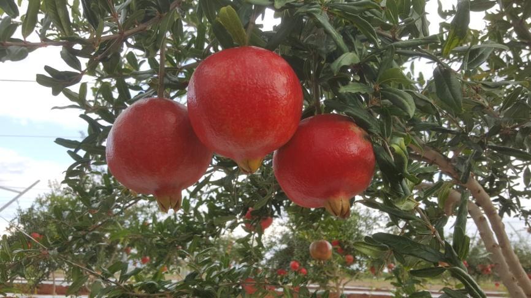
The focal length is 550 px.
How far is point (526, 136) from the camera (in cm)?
60.2
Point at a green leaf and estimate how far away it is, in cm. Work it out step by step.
Pixel: (409, 247)
Edge pixels: (373, 235), (444, 259)
Span in the image = √((444 - 373)² + (259 - 235)²) = 75 px
Physical span ≈ 5.5 cm
Depth = focal length · physical span / span in the image = 550 · 5.5 / 75 = 40.3 cm
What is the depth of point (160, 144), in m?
0.41
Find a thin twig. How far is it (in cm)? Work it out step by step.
Pixel: (162, 68)
Edge pixels: (160, 98), (164, 36)
Span in the image = √((164 - 160)² + (98 - 36)²) = 62 px
Physical span ≈ 5.1 cm
Depth = focal length · physical span / span in the image = 550 · 5.1 / 62 = 45.2 cm
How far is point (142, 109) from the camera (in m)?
0.42
